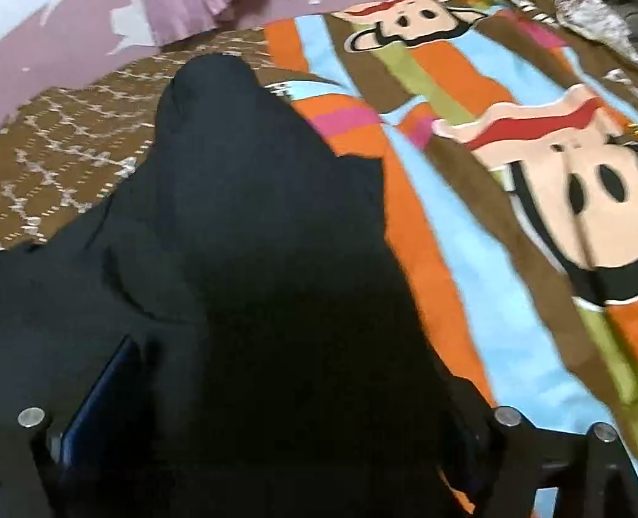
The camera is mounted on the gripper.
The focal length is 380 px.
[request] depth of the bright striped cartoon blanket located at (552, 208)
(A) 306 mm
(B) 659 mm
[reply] A
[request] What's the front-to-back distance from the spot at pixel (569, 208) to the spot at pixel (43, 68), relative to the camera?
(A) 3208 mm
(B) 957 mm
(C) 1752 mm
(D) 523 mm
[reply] D
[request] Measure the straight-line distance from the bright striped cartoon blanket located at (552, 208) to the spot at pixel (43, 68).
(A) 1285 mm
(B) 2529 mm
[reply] A
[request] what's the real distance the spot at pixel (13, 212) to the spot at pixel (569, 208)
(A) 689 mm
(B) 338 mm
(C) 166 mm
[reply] A
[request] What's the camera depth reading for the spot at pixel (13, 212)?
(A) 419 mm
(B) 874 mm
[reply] A
